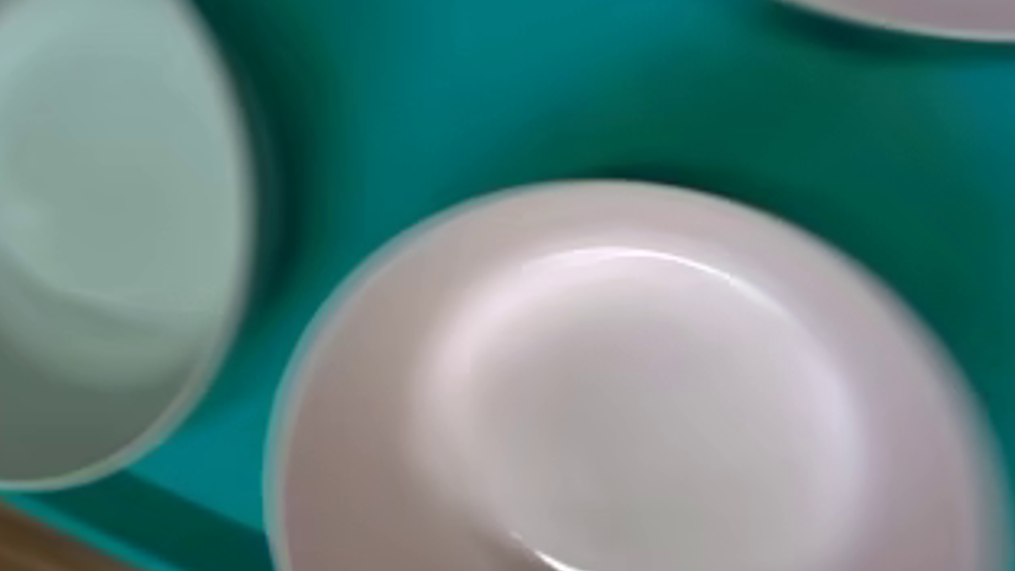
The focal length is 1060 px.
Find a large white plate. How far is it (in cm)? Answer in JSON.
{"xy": [630, 455], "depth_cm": 21.3}
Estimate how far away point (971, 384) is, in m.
0.198
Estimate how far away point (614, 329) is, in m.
0.206
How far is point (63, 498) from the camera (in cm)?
25.4
